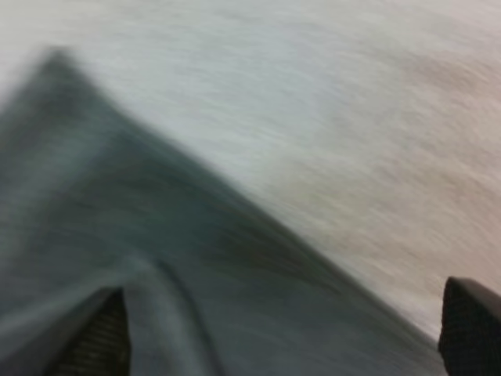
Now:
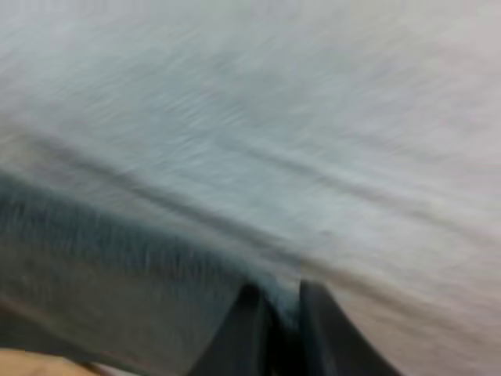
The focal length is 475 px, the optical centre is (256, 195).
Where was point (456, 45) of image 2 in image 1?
[473, 55]
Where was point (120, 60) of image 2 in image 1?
out of view
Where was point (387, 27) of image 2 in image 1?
[345, 31]
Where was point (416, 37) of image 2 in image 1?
[398, 48]
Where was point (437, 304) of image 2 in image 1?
out of view
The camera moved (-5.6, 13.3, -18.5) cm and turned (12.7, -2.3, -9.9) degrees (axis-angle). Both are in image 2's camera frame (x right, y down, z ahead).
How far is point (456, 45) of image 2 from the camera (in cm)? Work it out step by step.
Same point in image 1: (473, 55)
Lens distortion: small
With the camera's turn undone = (473, 55) rotated by (-12.7, 2.3, 9.9) degrees = (501, 202)
Parallax in y = 202 - 45 = 157 px
Pixels from centre = 202 - 195 = 7 px
Depth = (focal length * move down - pixels from centre * move ahead) / parallax = (475 * 13.3 - 7 * (-18.5)) / 157 = (6317.5 - (-129.5)) / 157 = 6447 / 157 = 41.1 cm
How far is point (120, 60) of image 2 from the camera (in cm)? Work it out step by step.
Same point in image 1: out of view, so can't triangulate
Depth by eye: about 49.1 cm
